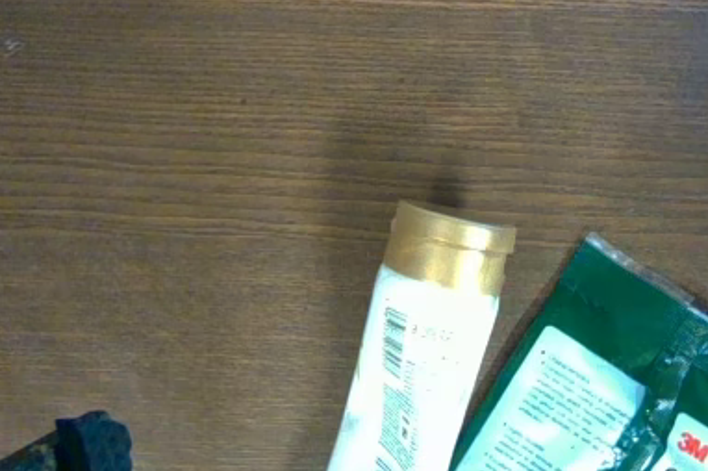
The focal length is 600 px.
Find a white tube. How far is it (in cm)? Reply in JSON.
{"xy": [436, 292], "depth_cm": 21.7}
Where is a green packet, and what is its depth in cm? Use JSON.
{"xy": [605, 468], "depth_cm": 25.9}
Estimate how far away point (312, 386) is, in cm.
26.9
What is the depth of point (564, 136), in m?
0.27
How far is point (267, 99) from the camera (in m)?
0.27
